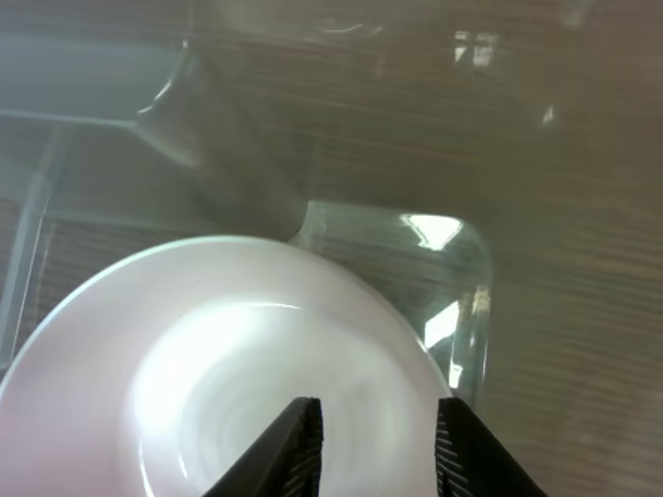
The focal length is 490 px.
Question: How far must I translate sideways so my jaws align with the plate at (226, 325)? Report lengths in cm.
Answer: I'd say 4.2 centimeters to the left.

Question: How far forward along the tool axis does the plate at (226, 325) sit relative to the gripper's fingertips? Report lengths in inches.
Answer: 1.9 inches.

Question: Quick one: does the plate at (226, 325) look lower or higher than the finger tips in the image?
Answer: In the image, the plate at (226, 325) appears higher than the finger tips.

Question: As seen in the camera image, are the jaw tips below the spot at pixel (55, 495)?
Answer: No.

